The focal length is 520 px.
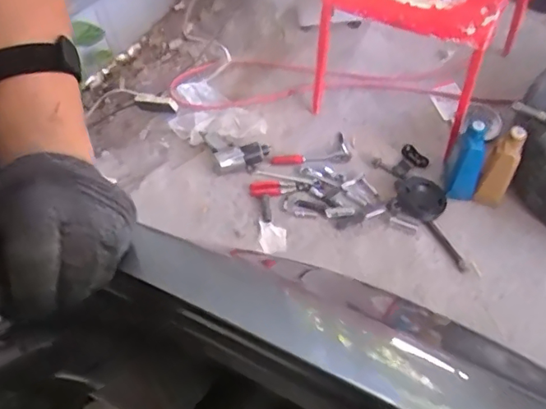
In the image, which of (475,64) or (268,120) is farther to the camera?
(268,120)

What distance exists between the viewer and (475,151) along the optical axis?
1238 mm

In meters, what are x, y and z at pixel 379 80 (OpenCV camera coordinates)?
(0.314, -0.365, 1.534)

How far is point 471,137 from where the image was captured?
4.118ft

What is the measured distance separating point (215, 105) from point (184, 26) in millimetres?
518

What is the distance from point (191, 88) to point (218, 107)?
0.147 meters

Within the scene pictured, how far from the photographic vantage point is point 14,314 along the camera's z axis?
0.952ft

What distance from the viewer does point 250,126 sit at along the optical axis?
1.560 meters

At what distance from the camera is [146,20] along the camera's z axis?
2092 millimetres

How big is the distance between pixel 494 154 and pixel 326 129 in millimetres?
482

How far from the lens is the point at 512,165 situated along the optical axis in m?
1.203

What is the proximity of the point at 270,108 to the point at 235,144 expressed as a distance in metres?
0.157

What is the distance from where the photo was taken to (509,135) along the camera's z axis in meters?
1.274

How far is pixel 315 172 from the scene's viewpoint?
1.456m

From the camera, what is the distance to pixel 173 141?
1626mm

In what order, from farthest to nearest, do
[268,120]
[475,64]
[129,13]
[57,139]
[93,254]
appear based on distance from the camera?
[129,13], [268,120], [475,64], [57,139], [93,254]

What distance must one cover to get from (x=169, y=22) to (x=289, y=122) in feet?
2.760

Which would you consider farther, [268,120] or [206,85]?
[206,85]

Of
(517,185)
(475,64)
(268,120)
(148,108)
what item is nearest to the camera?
(475,64)

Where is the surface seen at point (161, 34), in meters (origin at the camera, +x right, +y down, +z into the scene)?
(-0.433, -0.660, 2.027)

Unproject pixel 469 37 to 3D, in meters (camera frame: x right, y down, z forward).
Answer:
(0.405, -0.345, 1.073)

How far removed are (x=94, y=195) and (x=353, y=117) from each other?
131.8 cm

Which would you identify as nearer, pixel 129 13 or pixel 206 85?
pixel 206 85
